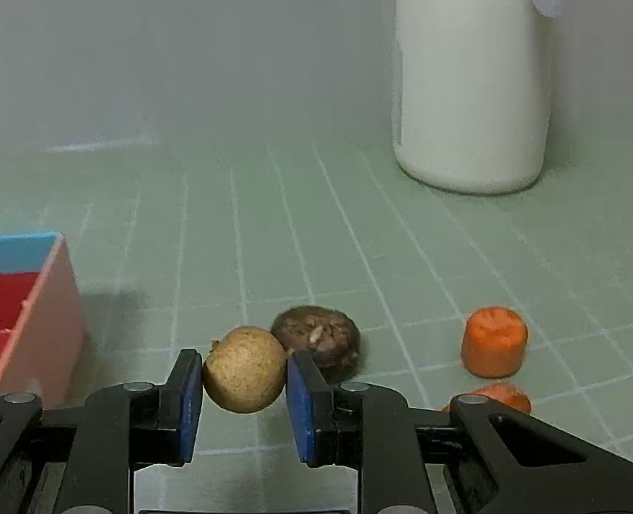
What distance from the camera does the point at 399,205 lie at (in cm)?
39.1

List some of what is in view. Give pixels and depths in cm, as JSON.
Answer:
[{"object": "green grid tabletop", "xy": [607, 313], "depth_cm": 27.3}, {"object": "tan round fruit", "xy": [244, 369], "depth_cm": 13.6}]

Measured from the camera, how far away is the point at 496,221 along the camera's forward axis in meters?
0.366

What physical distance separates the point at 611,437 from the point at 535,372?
0.052 m

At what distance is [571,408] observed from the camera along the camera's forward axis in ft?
0.713

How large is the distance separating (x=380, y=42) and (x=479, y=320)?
1.026 feet

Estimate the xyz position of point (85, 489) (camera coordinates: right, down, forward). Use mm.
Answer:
(-31, 32, 64)

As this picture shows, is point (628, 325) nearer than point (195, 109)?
Yes

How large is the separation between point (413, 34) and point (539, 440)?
344 millimetres

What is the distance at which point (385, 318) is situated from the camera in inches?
11.03

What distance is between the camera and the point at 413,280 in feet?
1.016

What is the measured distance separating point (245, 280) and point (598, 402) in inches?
8.00

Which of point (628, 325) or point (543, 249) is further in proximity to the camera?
point (543, 249)

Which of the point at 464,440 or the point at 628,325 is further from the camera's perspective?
the point at 628,325

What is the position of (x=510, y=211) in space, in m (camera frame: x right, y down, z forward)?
(0.144, -0.032, 0.379)

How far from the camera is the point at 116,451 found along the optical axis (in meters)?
0.075

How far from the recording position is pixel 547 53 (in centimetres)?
36.0

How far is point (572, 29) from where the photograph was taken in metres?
0.473
